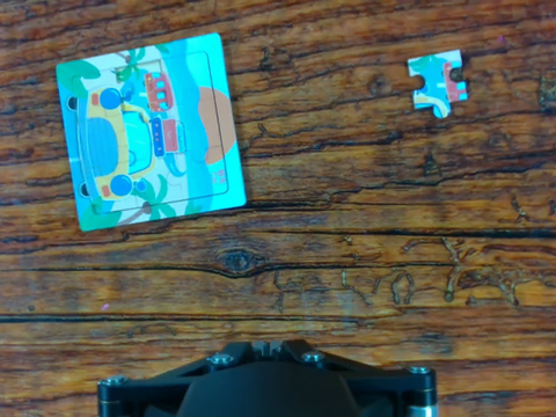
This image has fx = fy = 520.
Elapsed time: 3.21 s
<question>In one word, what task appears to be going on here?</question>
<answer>Assembly</answer>
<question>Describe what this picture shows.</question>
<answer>A colorful jigsaw puzzle with a cartoon car and palm trees lies on a rough wooden surface, with a loose puzzle piece to its right and a black gripper at the bottom edge.</answer>
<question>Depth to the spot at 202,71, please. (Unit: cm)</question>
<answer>44.9cm</answer>
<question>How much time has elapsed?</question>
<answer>3.21 seconds</answer>
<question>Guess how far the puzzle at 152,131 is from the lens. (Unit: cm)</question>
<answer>45.3cm</answer>
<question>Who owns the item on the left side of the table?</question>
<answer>The photo doesn't show who owns it, so I can't tell.</answer>
